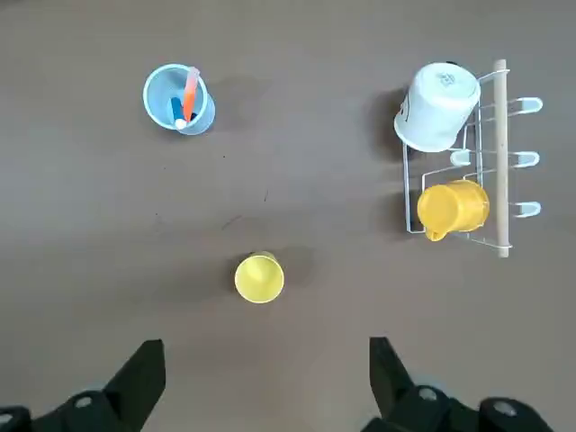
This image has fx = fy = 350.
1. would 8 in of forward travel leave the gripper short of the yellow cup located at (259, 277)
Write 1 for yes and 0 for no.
1
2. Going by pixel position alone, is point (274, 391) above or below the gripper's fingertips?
below
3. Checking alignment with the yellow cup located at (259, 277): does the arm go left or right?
left
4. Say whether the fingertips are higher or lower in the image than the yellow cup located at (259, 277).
lower
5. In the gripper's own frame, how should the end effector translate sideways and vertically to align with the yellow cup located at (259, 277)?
left: 1.7 in / down: 3.9 in
